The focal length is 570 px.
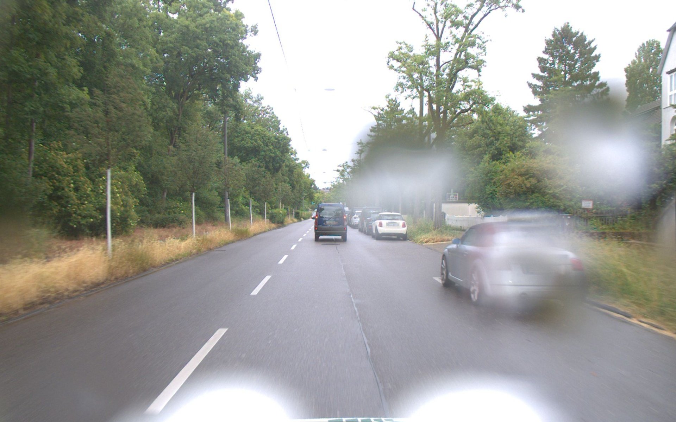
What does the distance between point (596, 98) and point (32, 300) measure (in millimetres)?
66866

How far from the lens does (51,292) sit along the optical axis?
32.5ft

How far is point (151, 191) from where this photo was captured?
37.0 metres

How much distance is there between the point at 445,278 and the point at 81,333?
7.06 meters

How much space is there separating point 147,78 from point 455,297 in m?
34.8

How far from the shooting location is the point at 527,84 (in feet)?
225

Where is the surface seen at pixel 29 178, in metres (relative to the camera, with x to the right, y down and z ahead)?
(-11.90, -1.06, 21.53)

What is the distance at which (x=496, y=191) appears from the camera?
106 ft

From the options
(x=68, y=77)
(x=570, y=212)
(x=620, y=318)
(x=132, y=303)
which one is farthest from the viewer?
(x=570, y=212)

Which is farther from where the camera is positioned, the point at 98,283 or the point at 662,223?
the point at 662,223

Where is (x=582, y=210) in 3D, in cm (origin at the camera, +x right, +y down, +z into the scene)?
(990, 9, 2358)

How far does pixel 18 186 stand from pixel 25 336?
51.2 feet

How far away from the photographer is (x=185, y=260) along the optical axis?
18522 millimetres

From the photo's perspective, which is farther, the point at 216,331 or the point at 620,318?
the point at 620,318

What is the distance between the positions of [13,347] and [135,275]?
728 cm

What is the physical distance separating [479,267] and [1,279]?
7419 mm

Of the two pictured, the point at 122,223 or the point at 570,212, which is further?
the point at 122,223

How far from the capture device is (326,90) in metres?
25.5

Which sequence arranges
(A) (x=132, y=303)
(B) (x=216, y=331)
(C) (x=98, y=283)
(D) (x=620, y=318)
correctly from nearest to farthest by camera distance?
(B) (x=216, y=331) → (D) (x=620, y=318) → (A) (x=132, y=303) → (C) (x=98, y=283)

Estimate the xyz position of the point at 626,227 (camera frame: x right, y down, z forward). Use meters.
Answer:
(11.26, 0.74, 22.59)

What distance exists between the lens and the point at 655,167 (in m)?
24.7

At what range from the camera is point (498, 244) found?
9639mm

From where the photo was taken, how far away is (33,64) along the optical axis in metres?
20.8
